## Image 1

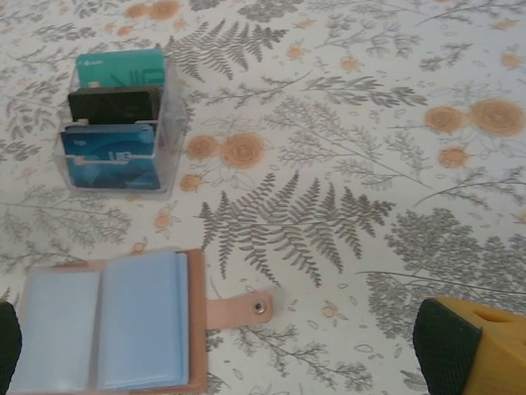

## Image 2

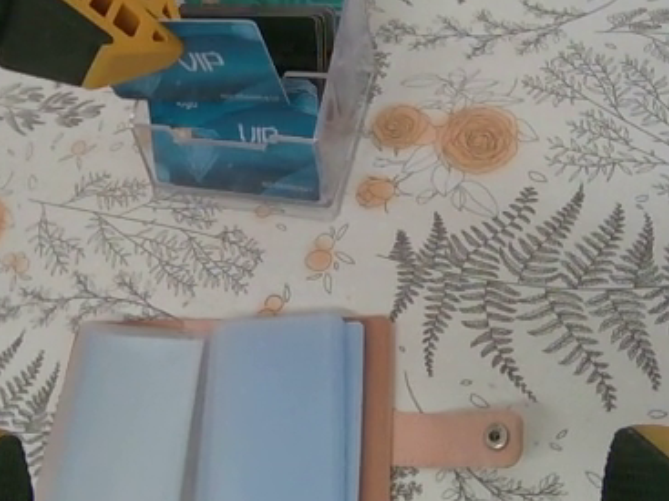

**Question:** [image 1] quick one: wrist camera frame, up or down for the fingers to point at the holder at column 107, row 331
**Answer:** down

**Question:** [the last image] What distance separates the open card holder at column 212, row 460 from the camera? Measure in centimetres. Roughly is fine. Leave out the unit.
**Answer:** 30

